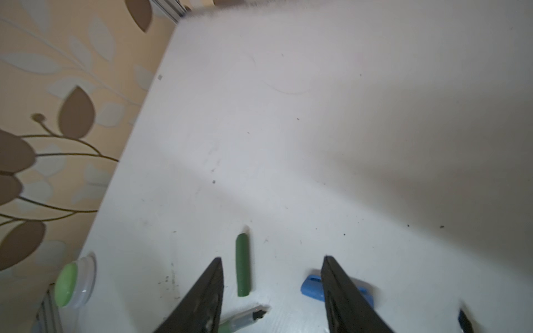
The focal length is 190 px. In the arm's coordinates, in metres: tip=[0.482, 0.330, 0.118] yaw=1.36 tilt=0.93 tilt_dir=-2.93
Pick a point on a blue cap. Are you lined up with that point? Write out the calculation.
Blue cap: at (311, 289)
Where the gripper would land, going straight down: (321, 252)
Error right in the picture ≈ -0.008 m
Error up in the picture ≈ -0.027 m
Picture right, in the arm's axes = (cos(yaw), sin(yaw)) = (cos(1.36), sin(1.36)) = (0.209, 0.978)
Picture up, in the arm's axes = (-sin(yaw), cos(yaw)) = (-0.978, 0.209)
Move = error right × picture right + error up × picture up = -0.008 × (0.209, 0.978) + (-0.027) × (-0.978, 0.209) = (0.025, -0.013) m
New position = tip + move = (0.482, 0.330) + (0.025, -0.013) = (0.507, 0.317) m
Distance to move = √(0.025² + (-0.013)²) = 0.028 m
Lined up (within 0.02 m)? 0.028 ≥ 0.02, so no
